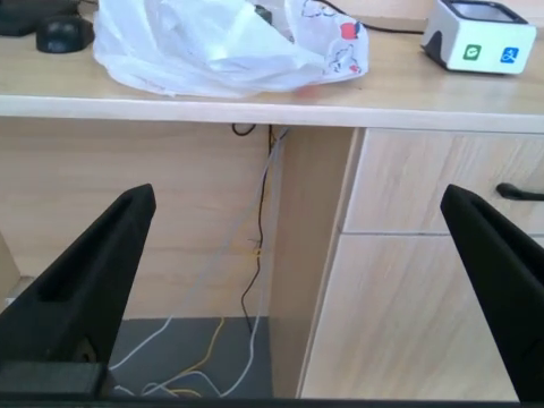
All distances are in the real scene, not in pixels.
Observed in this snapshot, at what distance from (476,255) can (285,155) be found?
0.698 metres

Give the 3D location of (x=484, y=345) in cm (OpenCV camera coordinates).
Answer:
(36.0, 24.0, 61.2)

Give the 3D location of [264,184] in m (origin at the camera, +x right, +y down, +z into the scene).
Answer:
(-0.019, -0.046, 0.874)

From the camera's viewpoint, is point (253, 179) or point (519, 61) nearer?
point (519, 61)

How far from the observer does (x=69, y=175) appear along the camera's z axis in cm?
84.2

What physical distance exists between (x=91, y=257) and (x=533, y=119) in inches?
16.30

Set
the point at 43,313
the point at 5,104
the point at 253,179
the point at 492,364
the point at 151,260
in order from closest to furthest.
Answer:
the point at 43,313 → the point at 5,104 → the point at 492,364 → the point at 253,179 → the point at 151,260

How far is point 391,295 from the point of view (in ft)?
1.705

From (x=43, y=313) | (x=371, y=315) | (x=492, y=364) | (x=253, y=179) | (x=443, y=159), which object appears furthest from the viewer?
(x=253, y=179)

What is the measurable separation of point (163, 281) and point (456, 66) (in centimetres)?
91.7

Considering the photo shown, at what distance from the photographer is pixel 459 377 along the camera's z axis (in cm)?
66.9

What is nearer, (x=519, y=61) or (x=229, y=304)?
(x=519, y=61)

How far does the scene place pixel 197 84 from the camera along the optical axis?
1.020ft

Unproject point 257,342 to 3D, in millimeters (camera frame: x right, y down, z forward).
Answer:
(-44, 417, 1089)

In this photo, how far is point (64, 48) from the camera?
39.7 cm

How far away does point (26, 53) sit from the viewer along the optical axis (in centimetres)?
39.0

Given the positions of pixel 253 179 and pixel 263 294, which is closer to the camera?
pixel 253 179

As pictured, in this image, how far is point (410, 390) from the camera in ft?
2.233

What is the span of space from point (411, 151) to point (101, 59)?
310mm

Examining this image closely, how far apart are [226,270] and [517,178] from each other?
792 mm

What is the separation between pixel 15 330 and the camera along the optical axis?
7.0 cm

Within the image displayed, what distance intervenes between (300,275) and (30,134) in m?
0.646

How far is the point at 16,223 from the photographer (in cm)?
92.0
